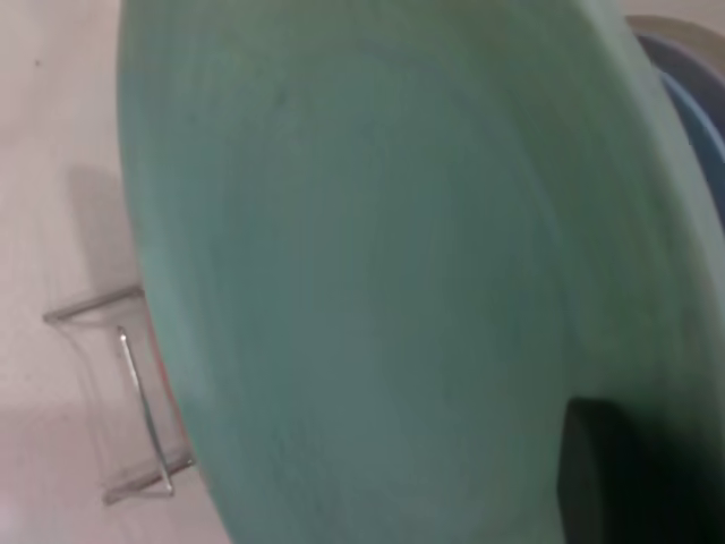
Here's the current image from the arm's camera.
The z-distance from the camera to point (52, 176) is 328 mm.
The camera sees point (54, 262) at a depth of 323 mm.
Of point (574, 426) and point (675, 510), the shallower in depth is point (675, 510).
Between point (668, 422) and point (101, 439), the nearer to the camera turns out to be point (668, 422).
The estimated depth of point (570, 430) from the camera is 119 mm.
